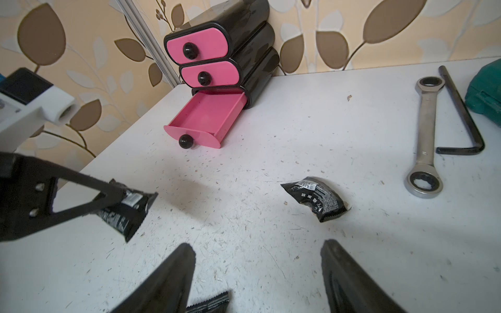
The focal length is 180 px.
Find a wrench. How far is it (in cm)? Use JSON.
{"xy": [428, 86], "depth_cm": 30.7}
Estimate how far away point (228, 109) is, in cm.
44.8
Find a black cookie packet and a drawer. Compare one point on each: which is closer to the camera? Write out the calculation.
Black cookie packet: pixel (312, 193), depth ~ 22.5 cm
Drawer: pixel (225, 72), depth ~ 38.9 cm
Compare the depths: 22.5 < 38.9
Closer to the camera: black cookie packet
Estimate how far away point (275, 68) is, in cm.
51.9
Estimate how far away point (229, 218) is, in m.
0.270
